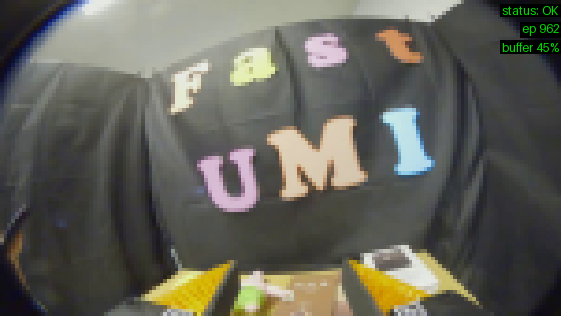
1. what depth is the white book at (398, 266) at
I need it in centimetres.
42.1
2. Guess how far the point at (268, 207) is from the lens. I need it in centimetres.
91.3
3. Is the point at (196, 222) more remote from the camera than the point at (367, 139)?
yes
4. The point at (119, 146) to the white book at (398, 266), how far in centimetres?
144.7
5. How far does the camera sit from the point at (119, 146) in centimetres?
91.8
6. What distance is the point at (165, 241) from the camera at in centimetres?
101.6
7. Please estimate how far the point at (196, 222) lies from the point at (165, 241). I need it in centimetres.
31.3
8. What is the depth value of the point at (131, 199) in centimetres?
90.6
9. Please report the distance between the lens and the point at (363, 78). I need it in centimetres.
88.6
